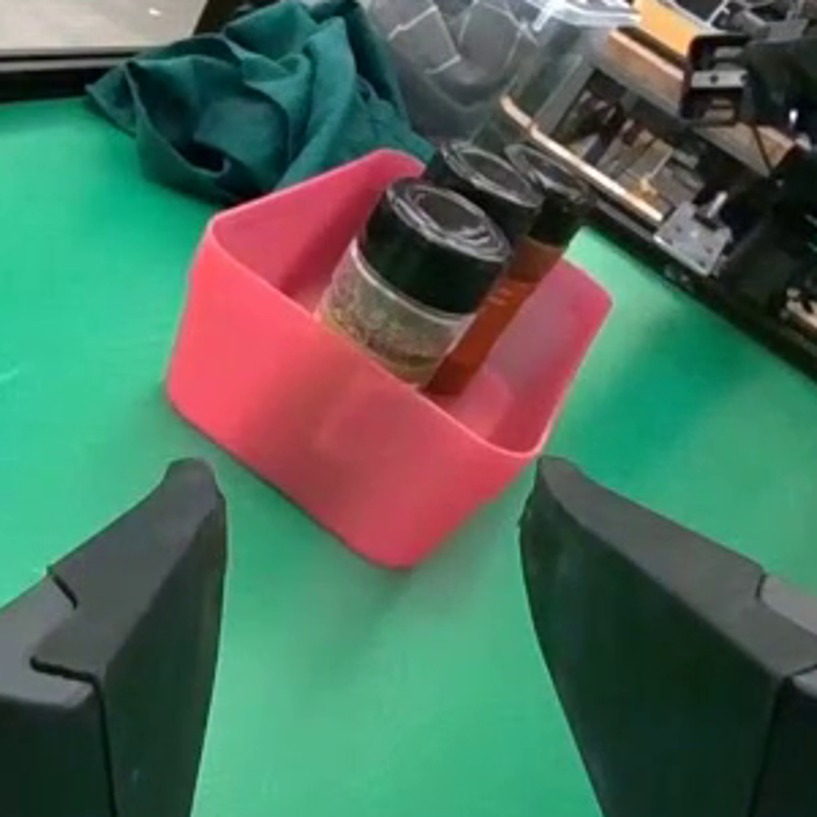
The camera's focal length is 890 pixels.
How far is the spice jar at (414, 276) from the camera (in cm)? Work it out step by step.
Actual span ≈ 4.6 cm
Opposite edges: (357, 238), (473, 315)
Span in the image = √((473 - 357)² + (315 - 238)²) = 139 px
Distance = focal length · actual span / span in the image = 890 · 4.6 / 139 = 29.5 cm
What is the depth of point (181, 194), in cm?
49.9
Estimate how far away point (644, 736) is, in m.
0.08
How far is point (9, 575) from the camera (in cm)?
27.0
